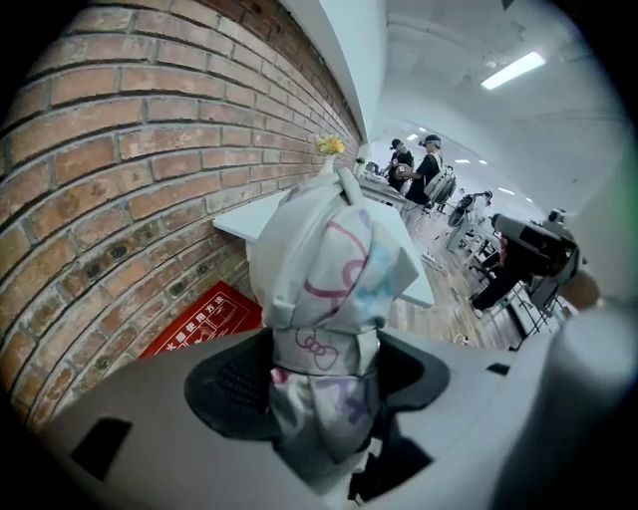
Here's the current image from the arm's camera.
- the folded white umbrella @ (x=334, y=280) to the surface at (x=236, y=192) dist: 48.4 cm.
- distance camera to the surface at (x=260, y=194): 54.5 cm.
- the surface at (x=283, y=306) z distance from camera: 8.1 cm.
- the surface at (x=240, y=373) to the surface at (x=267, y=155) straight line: 62.1 cm.
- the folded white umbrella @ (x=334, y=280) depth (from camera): 8.2 cm.
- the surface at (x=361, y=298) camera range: 8.3 cm.
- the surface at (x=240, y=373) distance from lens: 6.9 cm.
